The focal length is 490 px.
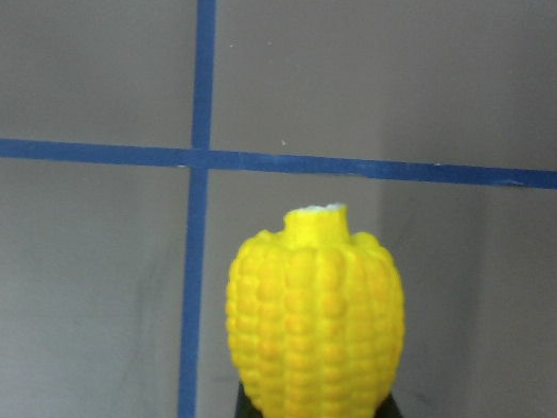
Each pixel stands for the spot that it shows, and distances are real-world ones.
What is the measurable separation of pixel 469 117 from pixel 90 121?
0.205 meters

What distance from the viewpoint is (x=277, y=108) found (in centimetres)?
26.8

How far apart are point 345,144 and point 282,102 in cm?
4.1

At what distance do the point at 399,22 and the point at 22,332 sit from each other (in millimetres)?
264

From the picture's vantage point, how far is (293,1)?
0.880 ft

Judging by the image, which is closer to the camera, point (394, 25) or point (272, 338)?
point (272, 338)

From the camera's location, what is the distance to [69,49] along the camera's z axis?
0.265 meters

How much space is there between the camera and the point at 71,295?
0.869ft

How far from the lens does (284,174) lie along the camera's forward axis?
268mm

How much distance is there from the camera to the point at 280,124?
0.880 ft

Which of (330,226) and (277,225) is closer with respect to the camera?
(330,226)

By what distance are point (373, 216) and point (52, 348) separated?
19.0cm

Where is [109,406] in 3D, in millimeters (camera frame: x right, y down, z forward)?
(-93, 109, 265)

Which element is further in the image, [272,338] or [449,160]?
[449,160]

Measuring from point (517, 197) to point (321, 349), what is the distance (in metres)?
0.196

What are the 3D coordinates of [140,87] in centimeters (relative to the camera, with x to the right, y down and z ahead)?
(-7.4, -6.5, 26.6)

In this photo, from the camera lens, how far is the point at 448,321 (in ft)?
0.889

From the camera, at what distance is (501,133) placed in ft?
0.891

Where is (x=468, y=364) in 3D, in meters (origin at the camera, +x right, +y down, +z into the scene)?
(0.106, 0.086, 0.271)

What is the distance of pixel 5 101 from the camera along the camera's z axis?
264 millimetres

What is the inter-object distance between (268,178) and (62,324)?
0.451 feet
